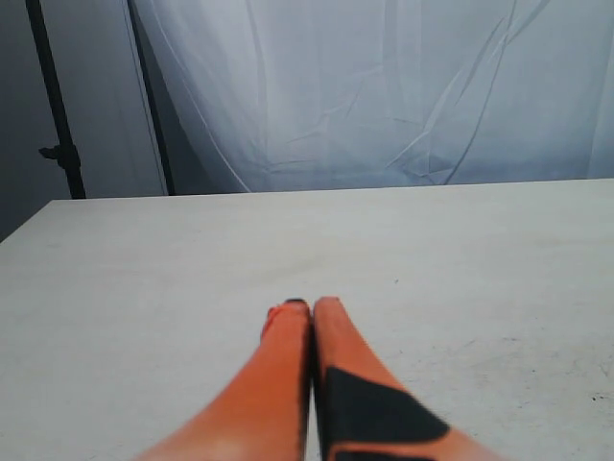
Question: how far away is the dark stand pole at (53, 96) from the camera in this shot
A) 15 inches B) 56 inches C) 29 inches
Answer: C)

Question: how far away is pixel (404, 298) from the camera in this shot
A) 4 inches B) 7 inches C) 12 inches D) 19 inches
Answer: D)

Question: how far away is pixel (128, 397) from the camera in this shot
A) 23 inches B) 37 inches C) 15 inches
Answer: C)

